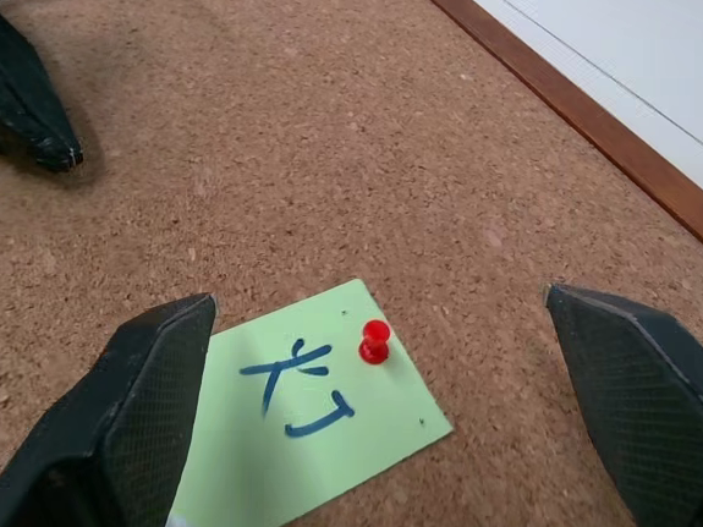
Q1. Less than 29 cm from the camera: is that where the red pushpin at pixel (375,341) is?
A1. Yes.

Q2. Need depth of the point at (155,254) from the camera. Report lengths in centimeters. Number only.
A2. 14.1

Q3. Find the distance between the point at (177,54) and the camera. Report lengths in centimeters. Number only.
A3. 19.6

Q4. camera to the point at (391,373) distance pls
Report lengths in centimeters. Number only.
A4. 12.6

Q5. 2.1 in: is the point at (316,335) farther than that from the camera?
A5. Yes.

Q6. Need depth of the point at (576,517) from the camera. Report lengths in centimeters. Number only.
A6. 11.1

